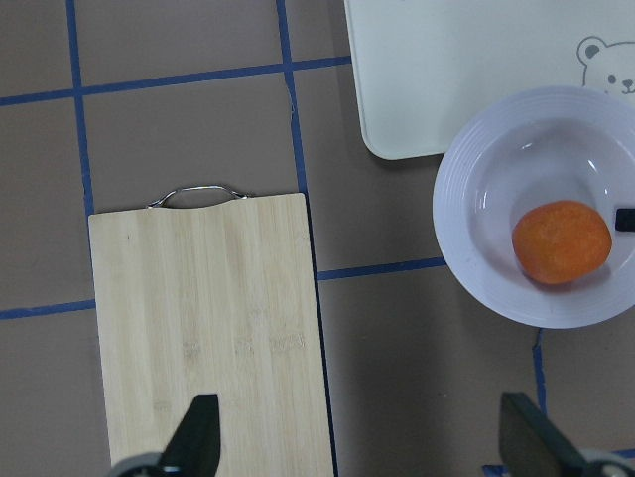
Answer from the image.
1. left or right to line up w/ the orange near <561, 238>?
Going by the photo, right.
2. How close are the fingertips to the white round plate near <554, 143>, distance-wise? Give it in cm.
Approximately 40.7 cm.
3. Before grasping, in my camera's picture, do I need to go up or down to point straight at the orange near <561, 238>?
Up.
4. remaining TCP advance to the orange near <561, 238>? Give it in cm.
About 25.7 cm.
